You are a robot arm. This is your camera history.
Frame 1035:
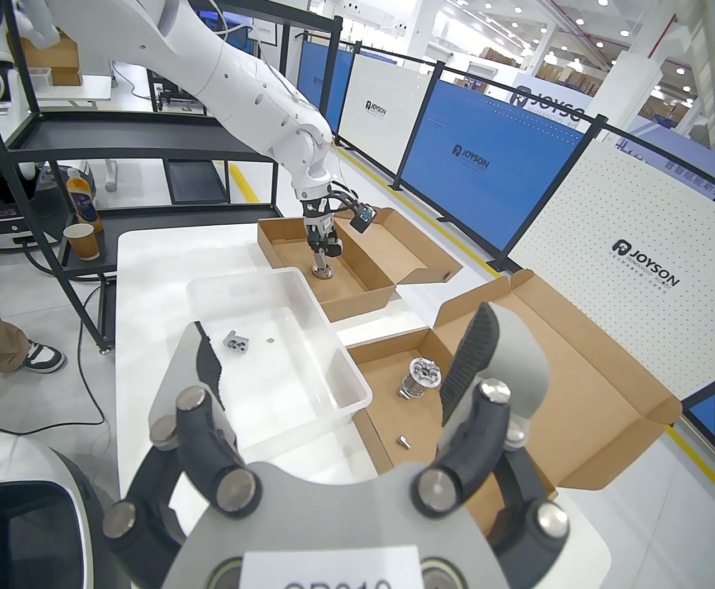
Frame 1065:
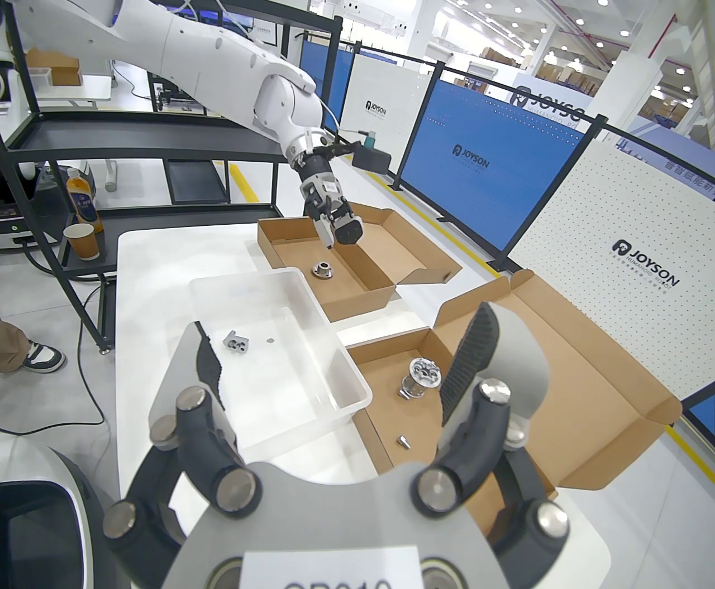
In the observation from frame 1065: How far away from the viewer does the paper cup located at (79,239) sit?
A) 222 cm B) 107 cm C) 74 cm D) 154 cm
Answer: C
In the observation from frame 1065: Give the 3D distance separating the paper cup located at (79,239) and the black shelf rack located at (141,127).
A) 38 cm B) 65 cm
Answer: A
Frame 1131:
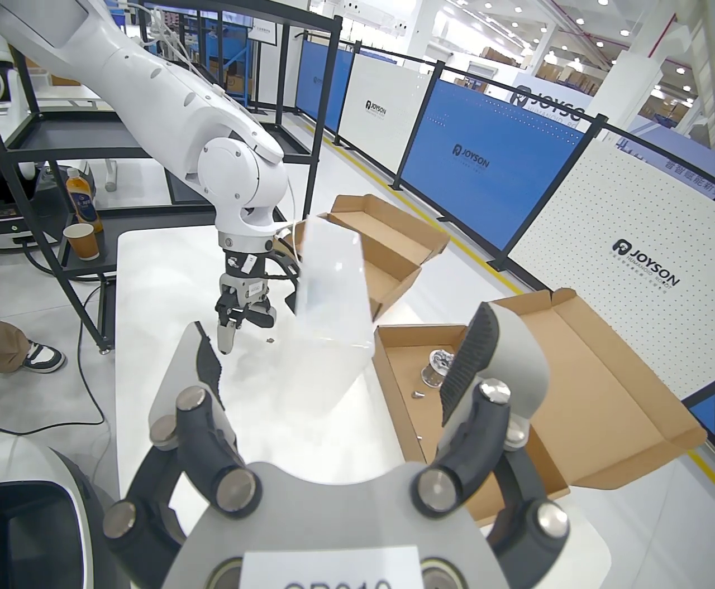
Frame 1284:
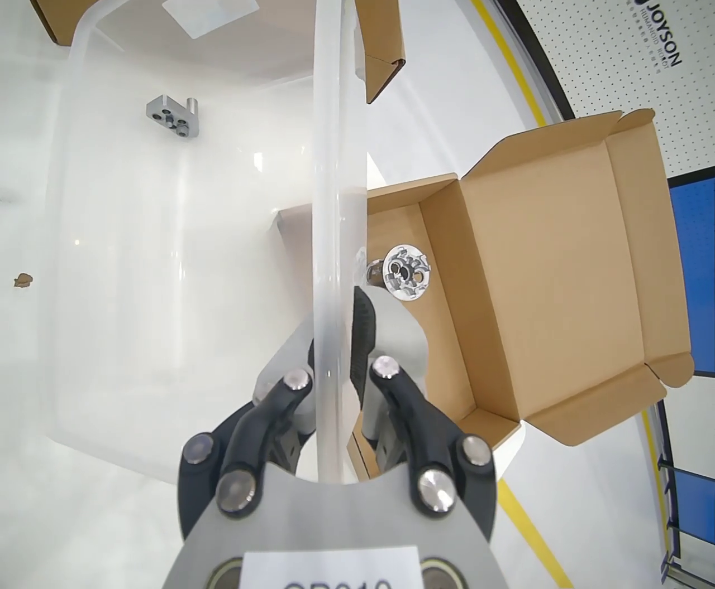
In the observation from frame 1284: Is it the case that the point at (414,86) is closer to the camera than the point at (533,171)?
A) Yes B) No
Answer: B
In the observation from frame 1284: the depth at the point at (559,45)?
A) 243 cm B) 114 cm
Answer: B
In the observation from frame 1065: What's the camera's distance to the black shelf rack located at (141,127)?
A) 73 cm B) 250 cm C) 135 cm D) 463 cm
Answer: A
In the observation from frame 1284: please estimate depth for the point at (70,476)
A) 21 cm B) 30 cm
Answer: A
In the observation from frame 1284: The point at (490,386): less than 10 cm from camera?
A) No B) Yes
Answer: A
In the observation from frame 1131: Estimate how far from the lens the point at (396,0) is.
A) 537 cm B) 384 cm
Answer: B
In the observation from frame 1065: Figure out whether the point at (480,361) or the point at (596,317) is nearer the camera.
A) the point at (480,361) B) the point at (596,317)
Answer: A
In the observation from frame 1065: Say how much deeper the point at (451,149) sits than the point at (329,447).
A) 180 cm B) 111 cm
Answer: A
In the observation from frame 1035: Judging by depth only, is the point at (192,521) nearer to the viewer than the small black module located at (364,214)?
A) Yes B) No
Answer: A
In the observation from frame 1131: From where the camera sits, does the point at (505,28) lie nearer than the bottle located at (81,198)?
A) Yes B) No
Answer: B
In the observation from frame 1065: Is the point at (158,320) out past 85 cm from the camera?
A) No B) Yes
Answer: A
